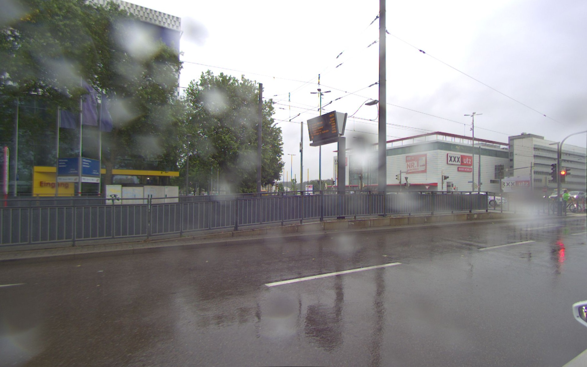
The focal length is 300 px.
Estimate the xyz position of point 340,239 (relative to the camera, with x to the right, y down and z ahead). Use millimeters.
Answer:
(1449, 1650, 9677)

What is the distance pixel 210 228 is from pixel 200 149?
31.1 metres

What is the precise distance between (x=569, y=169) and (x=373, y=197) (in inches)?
802

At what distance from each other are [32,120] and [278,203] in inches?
1257

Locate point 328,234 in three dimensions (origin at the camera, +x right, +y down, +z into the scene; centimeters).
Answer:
(98, 139, 900)

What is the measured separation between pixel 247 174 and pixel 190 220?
3087cm

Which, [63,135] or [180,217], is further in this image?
[63,135]

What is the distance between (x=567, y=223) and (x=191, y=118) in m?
39.2

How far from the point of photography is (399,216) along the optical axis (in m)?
11.4

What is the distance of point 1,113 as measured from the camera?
26.6 meters

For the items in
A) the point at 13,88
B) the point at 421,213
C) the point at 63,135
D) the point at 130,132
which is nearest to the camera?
the point at 421,213

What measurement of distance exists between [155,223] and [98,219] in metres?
1.14

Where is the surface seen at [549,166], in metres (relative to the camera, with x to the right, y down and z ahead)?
(18.99, -1.35, 22.50)

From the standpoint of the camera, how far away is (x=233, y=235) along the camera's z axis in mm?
7865

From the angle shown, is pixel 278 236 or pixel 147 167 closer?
pixel 278 236

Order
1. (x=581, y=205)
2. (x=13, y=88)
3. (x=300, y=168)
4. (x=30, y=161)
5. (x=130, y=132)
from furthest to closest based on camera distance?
(x=30, y=161)
(x=130, y=132)
(x=581, y=205)
(x=13, y=88)
(x=300, y=168)

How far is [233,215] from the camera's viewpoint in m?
8.14

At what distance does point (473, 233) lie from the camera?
1427 centimetres

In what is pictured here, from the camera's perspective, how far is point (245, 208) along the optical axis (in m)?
8.27

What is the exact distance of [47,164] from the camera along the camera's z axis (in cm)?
4451

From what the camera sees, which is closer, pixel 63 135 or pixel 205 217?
pixel 205 217

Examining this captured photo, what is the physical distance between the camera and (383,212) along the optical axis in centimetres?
1140

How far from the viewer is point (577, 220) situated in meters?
22.7
